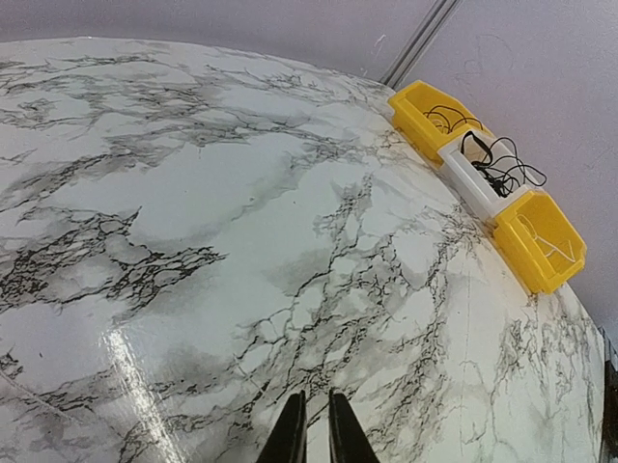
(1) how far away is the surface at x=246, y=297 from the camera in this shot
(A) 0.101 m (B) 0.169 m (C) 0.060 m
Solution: B
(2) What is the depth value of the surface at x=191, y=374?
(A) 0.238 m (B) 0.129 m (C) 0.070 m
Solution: B
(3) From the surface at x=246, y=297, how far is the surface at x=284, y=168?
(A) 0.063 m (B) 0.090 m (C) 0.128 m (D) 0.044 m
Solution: C
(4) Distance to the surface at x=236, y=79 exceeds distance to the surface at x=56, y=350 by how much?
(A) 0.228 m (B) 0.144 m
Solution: A
